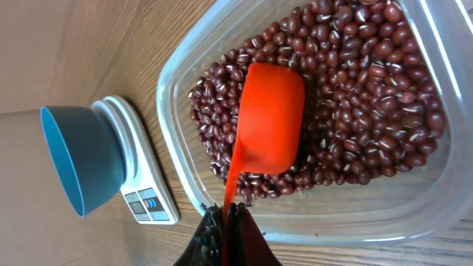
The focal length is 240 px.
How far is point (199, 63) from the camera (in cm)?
14.5
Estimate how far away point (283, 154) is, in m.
0.113
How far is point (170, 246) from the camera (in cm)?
40.7
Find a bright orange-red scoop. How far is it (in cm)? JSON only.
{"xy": [271, 106], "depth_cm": 11.0}
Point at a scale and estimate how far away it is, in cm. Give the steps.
Location: (145, 192)
Endpoints: (107, 97), (158, 224)
Size in the image = √((158 − 107)² + (224 − 97)²) = 137 px
True size ≈ 21.2 cm
Depth = focal length × true size ÷ size in the image = 240 × 21.2 ÷ 137 = 37.1 cm
